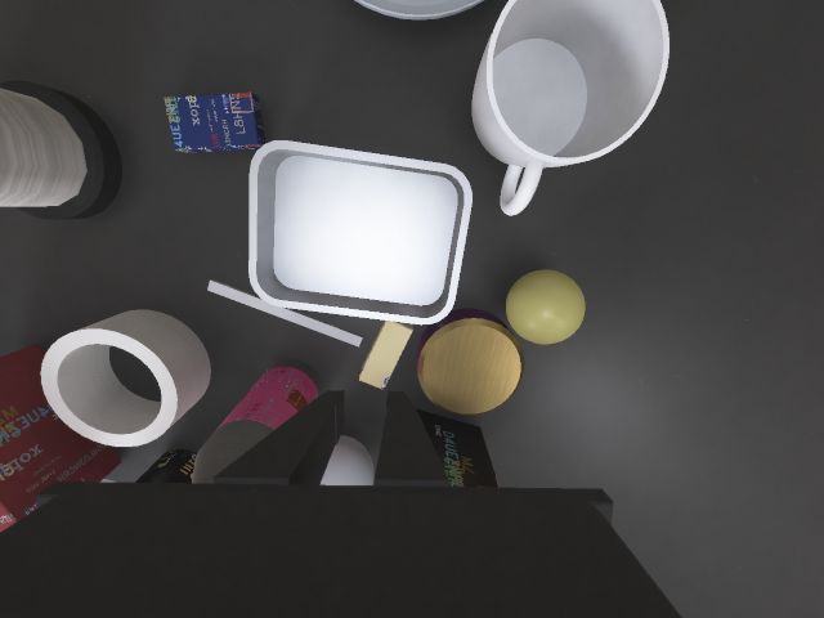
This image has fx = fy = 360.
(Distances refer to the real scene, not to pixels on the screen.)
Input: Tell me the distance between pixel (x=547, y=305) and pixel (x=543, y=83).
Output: 6.1 inches.
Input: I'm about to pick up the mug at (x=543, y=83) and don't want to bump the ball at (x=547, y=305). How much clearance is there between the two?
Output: 1.9 inches.
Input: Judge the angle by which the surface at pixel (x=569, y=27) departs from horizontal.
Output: 84°.
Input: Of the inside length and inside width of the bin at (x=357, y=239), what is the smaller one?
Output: 4.0 inches.
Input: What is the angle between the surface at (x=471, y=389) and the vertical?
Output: 90°.
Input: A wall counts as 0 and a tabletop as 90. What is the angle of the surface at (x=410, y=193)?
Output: 90°.
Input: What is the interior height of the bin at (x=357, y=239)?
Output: 1.3 inches.
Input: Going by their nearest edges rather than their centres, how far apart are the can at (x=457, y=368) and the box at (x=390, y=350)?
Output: 0.4 inches.
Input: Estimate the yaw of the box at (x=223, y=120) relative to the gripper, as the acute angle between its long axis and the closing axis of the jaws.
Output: 4°.
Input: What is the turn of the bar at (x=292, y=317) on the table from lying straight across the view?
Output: 22°.
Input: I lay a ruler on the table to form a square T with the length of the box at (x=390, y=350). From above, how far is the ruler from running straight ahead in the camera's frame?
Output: 65°.
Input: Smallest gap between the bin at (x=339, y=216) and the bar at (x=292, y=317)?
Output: 0.5 inches.
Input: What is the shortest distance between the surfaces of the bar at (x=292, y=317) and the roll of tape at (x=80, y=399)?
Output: 1.6 inches.
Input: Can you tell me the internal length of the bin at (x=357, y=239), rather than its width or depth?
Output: 5.4 inches.
